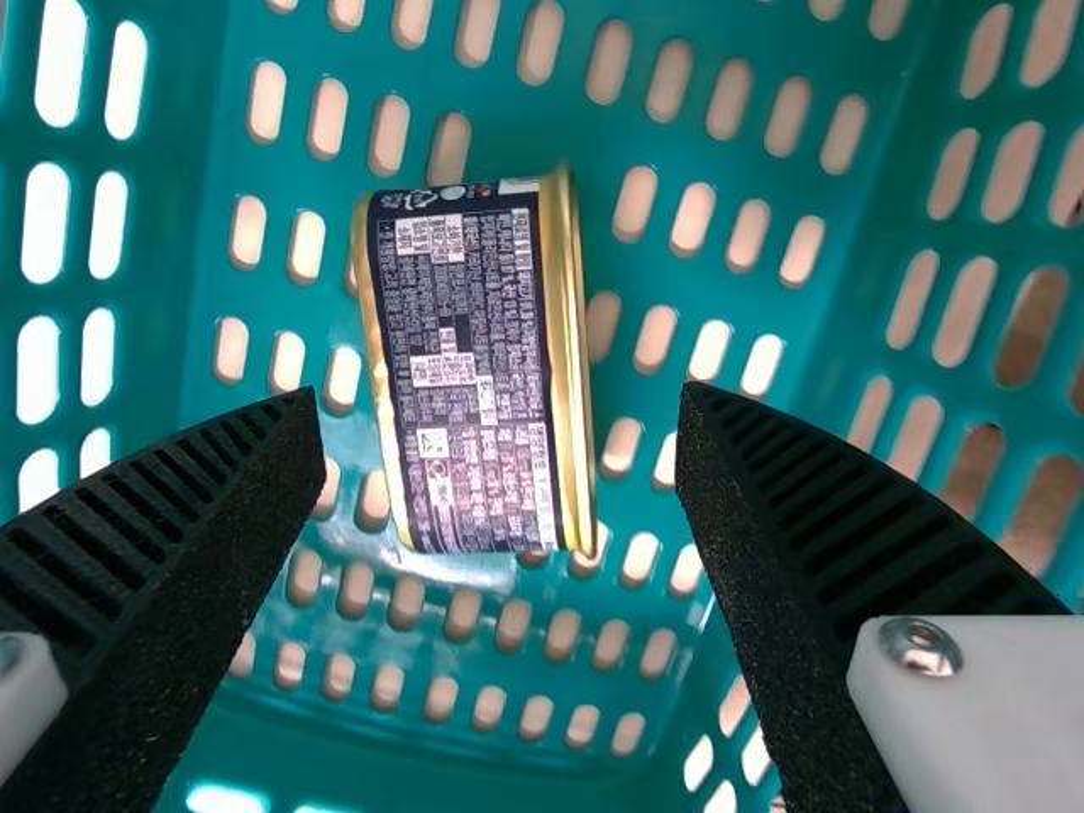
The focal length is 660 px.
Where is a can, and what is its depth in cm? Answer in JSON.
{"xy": [468, 270], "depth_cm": 14.7}
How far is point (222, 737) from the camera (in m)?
0.234
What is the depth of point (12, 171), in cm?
13.6
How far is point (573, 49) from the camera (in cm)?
18.4
